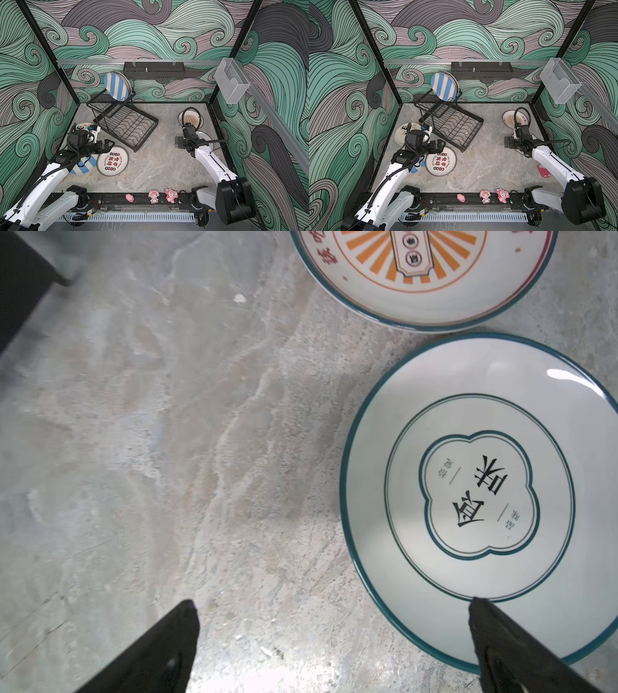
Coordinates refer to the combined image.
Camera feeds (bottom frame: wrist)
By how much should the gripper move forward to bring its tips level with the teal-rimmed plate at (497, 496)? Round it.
4 inches

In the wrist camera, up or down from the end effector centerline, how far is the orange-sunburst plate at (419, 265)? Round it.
up: 5 inches

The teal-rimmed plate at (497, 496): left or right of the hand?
right

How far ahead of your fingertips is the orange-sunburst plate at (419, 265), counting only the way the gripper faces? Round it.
7 inches

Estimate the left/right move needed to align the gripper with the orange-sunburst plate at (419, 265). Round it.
right: 3 inches

